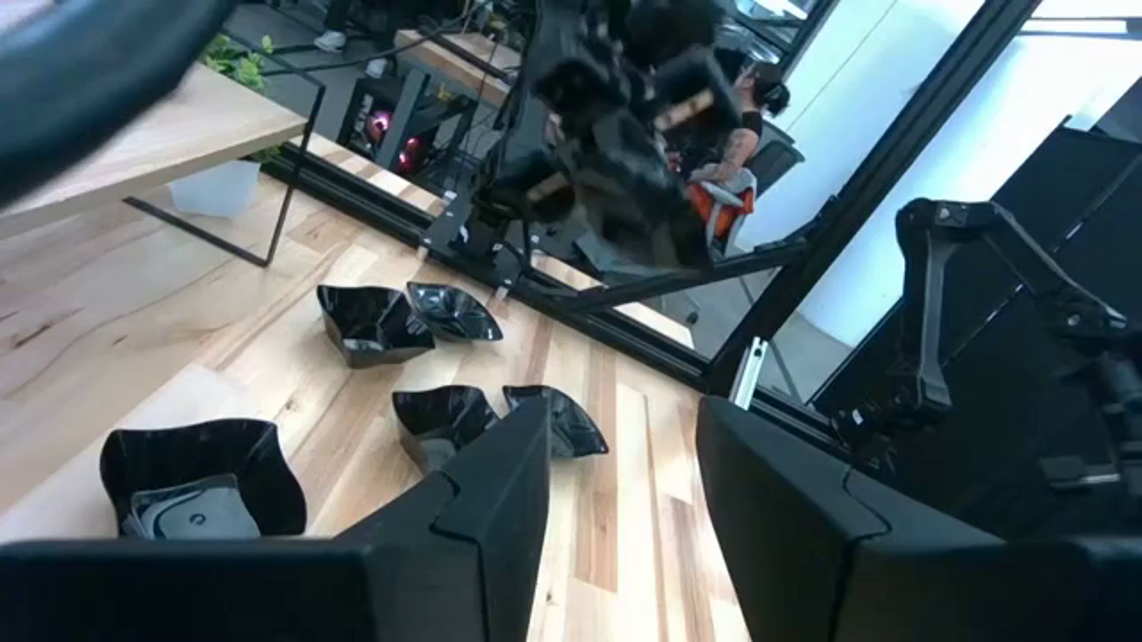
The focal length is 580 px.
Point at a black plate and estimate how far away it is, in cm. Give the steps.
Pixel: (379, 332)
Endpoints: (328, 329), (414, 316)
Span in the image = sqrt((414 - 328)^2 + (329 - 316)^2) = 87 px
Physical span ≈ 7.9 cm
Depth = focal length * physical span / span in the image = 580 * 7.9 / 87 = 52.7 cm
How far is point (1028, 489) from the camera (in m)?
1.803
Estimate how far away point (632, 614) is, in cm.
42.5
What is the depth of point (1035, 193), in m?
2.288
